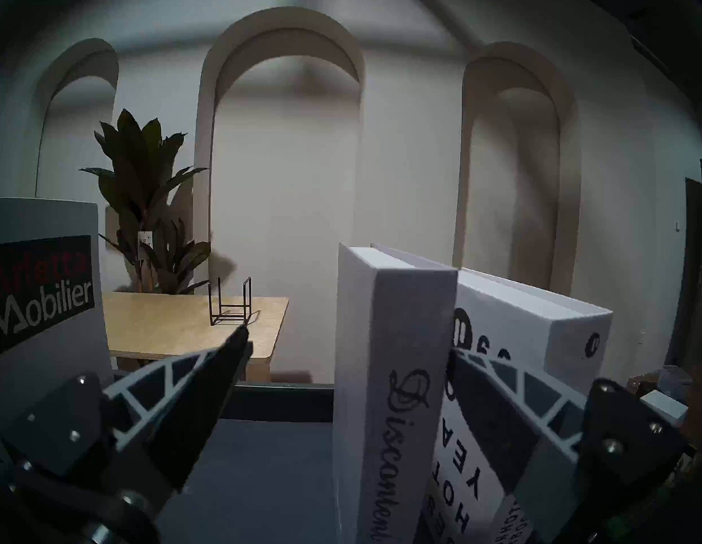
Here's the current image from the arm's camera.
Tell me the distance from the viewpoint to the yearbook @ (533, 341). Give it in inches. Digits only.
4.6

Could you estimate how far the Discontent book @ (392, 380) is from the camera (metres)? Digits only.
0.097

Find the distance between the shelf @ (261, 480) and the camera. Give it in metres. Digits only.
0.256

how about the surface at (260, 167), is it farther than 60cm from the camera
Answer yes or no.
yes

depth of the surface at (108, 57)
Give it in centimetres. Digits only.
120.9

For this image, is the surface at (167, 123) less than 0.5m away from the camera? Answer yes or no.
no

